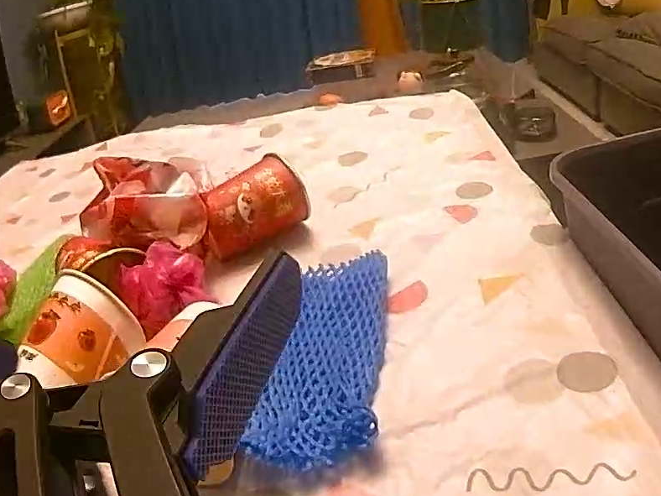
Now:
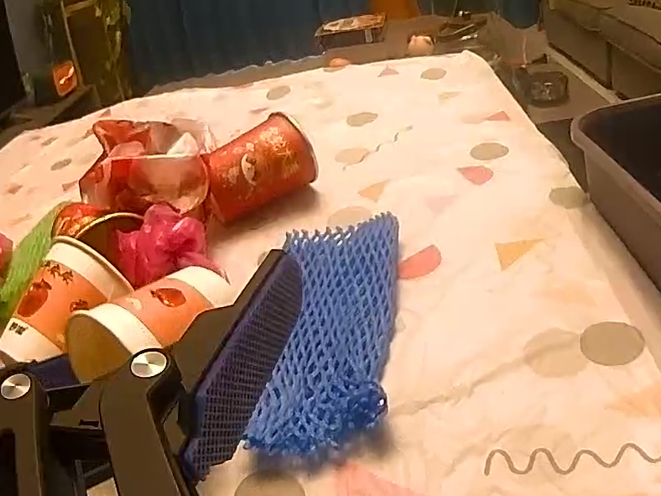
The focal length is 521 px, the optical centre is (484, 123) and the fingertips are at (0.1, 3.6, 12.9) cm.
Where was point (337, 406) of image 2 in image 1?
[331, 428]
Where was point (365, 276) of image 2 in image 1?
[356, 310]
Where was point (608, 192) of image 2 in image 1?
[586, 230]
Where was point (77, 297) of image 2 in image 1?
[84, 327]
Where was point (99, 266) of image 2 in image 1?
[105, 299]
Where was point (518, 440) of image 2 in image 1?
[498, 460]
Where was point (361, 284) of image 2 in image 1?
[353, 318]
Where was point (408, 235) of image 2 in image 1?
[396, 271]
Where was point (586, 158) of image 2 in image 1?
[565, 198]
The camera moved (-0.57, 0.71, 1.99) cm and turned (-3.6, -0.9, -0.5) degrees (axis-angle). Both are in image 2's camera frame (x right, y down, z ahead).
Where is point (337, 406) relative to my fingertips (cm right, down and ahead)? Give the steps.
In image 1: (331, 428)
Lens distortion: too large to triangulate
Depth ≈ 19.6 cm
Right of the camera ≈ -6.4 cm
Down from the camera ≈ 12.3 cm
From the fingertips = (right, down, depth) - fingertips = (-6.4, 12.3, 19.6) - (0.1, 3.6, 12.9) = (-6.5, 8.7, 6.7) cm
Between the fingers? no
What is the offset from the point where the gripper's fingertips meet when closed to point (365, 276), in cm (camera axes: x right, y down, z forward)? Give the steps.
In image 1: (356, 310)
Lens distortion: too large to triangulate
Depth ≈ 28.9 cm
Right of the camera ≈ -7.0 cm
Down from the camera ≈ 8.9 cm
From the fingertips = (right, down, depth) - fingertips = (-7.0, 8.9, 28.9) - (0.1, 3.6, 12.9) = (-7.1, 5.3, 16.0) cm
Between the fingers? no
